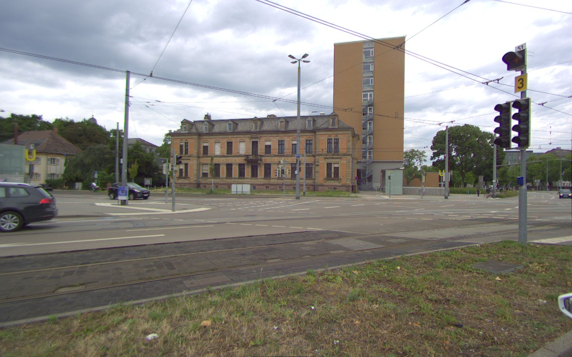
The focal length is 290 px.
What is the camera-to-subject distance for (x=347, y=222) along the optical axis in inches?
439

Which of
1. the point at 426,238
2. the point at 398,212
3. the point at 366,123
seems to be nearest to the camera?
the point at 426,238

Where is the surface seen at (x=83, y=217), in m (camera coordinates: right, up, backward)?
(-8.84, -1.51, -12.69)

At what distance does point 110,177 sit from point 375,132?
201 ft

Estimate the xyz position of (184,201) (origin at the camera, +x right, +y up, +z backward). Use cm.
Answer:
(-830, -163, -2353)

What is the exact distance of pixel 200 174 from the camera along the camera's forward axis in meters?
58.4

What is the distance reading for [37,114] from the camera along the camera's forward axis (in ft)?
256

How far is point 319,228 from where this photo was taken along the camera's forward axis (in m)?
9.56

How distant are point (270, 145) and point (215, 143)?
11508mm

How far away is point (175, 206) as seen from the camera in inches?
743

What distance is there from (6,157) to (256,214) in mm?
21624

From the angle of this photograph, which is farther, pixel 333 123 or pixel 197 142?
pixel 197 142

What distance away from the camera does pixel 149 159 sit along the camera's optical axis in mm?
64598

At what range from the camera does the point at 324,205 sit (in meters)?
20.1

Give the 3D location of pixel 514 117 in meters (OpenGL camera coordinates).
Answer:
(5.34, 1.42, -6.91)

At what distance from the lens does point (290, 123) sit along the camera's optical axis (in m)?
55.0

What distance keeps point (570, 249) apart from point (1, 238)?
1341 cm

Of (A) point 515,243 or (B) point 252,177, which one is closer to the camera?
(A) point 515,243

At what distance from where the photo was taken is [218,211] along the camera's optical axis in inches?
629

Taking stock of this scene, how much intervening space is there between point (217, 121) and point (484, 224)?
5482 cm

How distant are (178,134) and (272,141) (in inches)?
774

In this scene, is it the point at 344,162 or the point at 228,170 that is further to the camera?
the point at 228,170

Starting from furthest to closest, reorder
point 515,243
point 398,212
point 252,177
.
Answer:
point 252,177 > point 398,212 > point 515,243
